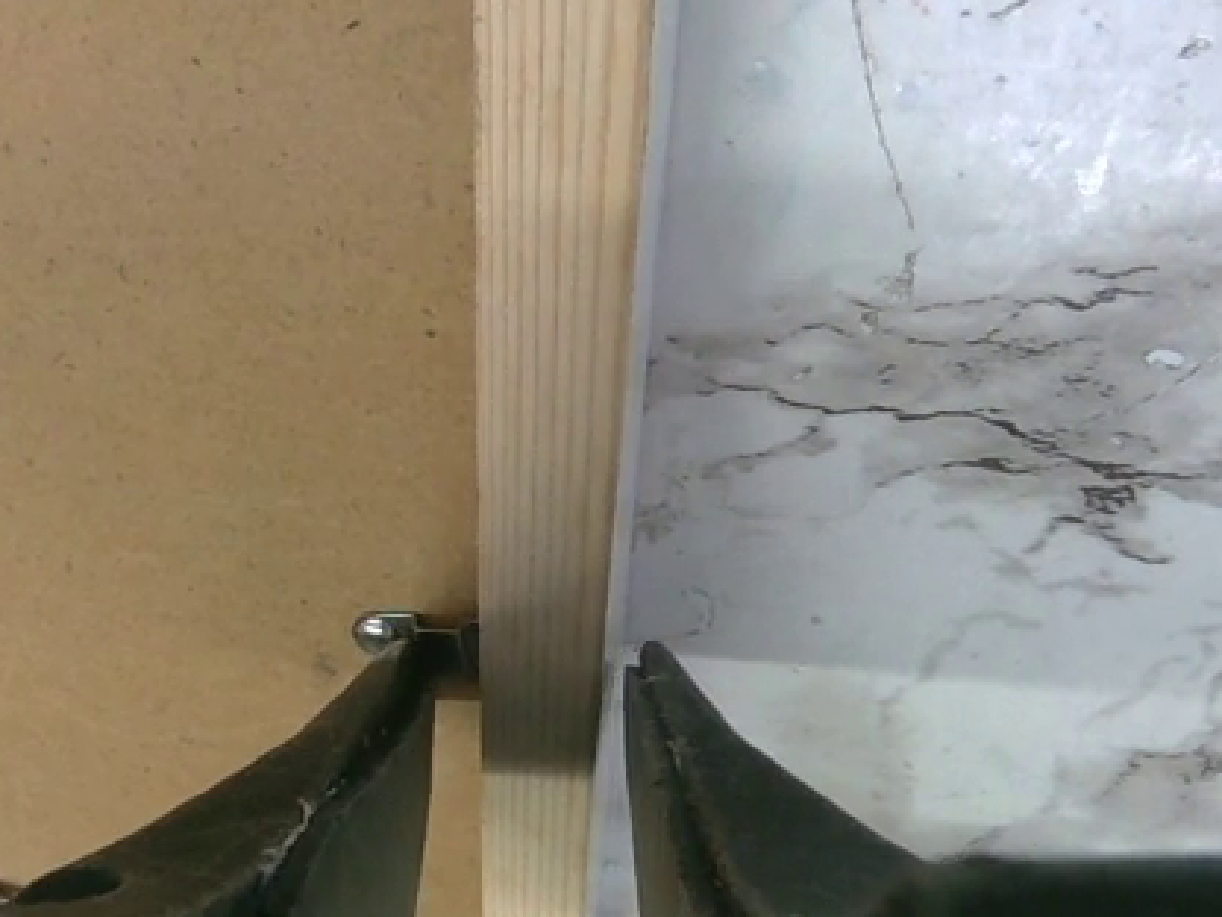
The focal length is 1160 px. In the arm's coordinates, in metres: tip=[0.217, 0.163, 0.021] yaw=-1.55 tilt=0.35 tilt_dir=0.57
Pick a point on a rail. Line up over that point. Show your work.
Rail: pixel (568, 160)
Going straight down, the gripper lands at: (531, 670)
Error right in the image ~ 0.007 m
Error up in the image ~ 0.066 m
Image right, in the arm's axes = (cos(yaw), sin(yaw)) = (cos(-1.55), sin(-1.55)) = (0.021, -1.000)
Image up, in the arm's axes = (-sin(yaw), cos(yaw)) = (1.000, 0.021)
Move = error right * image right + error up * image up = 0.007 * (0.021, -1.000) + 0.066 * (1.000, 0.021) = (0.066, -0.006) m
Target = tip + move = (0.217, 0.163) + (0.066, -0.006) = (0.283, 0.157) m
Distance to move = sqrt(0.066**2 + (-0.006)**2) = 0.066 m
Lined up before the move (within 0.02 m)? 0.066 >= 0.02, so no
